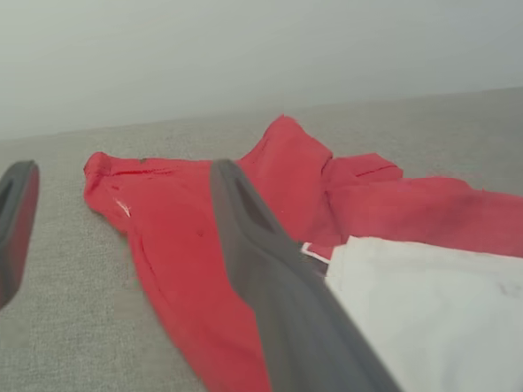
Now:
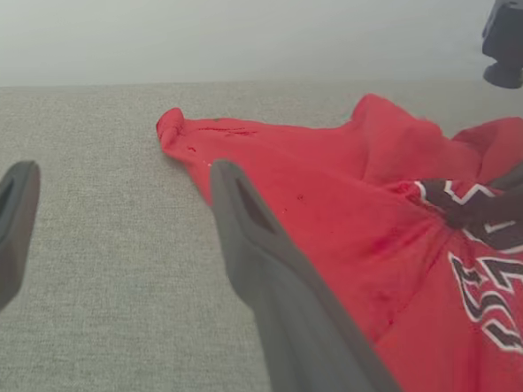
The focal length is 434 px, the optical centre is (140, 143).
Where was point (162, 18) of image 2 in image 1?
[94, 64]
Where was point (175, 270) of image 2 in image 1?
[102, 318]
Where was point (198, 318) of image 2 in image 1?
[125, 365]
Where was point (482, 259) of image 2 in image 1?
moved
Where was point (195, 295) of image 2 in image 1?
[121, 341]
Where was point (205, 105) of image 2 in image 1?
[135, 148]
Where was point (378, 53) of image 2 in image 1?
[300, 80]
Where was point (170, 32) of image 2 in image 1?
[104, 77]
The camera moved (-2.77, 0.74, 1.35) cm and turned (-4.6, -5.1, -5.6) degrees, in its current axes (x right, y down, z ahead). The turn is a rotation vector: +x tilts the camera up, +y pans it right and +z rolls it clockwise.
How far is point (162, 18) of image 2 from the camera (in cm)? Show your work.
Same point in image 1: (94, 64)
Lens distortion: small
Without the rotation = (94, 64) rotated by (4.6, 5.1, 5.6) degrees = (142, 26)
Shift in x = 142 − 162 = -20 px
Pixels from centre = 142 − 140 = 2 px
Depth = (focal length × move right − pixels from centre × move ahead) / shift = (434 × (-2.77) − 2 × 1.35) / (-20) = (-1202.18 − 2.7) / (-20) = -1204.88 / (-20) = 60.2 cm
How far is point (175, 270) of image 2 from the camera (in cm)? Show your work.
Same point in image 1: (102, 318)
Lens distortion: small
Without the rotation = (102, 318) rotated by (4.6, 5.1, 5.6) degrees = (127, 275)
Shift in x = 127 − 175 = -48 px
Pixels from centre = 127 − 140 = -13 px
Depth = (focal length × move right − pixels from centre × move ahead) / shift = (434 × (-2.77) − (-13) × 1.35) / (-48) = (-1202.18 − (-17.55)) / (-48) = -1184.63 / (-48) = 24.7 cm
